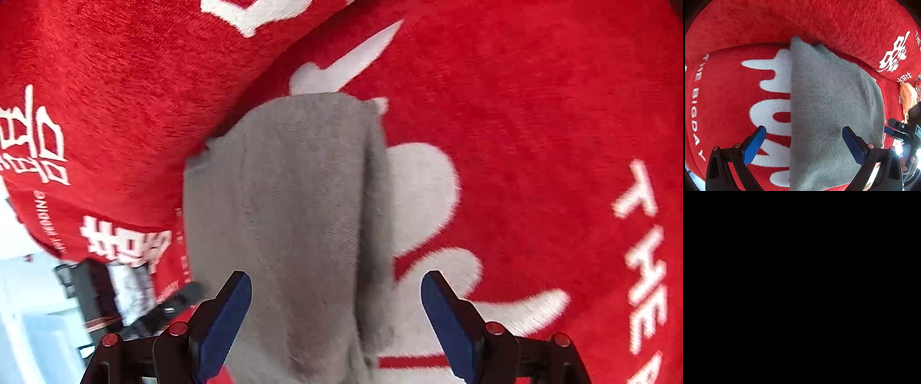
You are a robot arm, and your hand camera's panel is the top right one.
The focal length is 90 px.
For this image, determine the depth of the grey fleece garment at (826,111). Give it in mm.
approx. 125 millimeters
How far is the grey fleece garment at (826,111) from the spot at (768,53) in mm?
approx. 156 millimeters
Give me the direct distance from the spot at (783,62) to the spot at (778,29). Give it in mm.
approx. 66 millimeters
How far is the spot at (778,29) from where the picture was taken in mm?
approx. 109 millimeters
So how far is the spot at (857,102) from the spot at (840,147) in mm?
approx. 84 millimeters
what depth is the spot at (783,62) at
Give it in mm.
approx. 162 millimeters
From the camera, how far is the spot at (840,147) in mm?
approx. 115 millimeters
